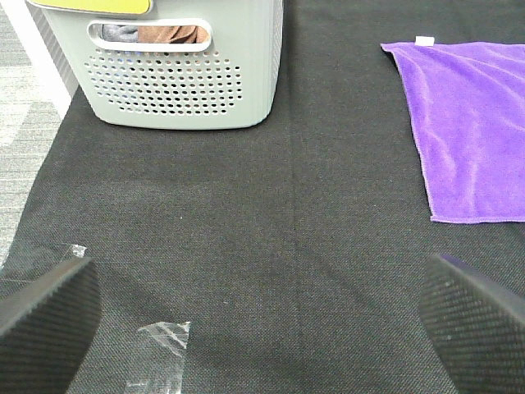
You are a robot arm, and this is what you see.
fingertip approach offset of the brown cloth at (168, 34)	12.3 inches.
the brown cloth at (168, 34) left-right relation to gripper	Left.
